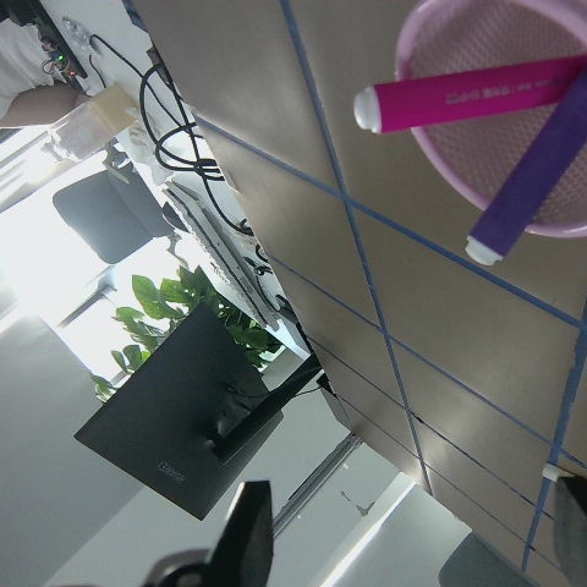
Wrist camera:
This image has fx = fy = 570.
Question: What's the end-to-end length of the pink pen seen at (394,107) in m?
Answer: 0.073 meters

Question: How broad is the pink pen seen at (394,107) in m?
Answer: 0.014 meters

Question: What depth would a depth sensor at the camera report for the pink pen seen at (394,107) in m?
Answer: 0.184 meters

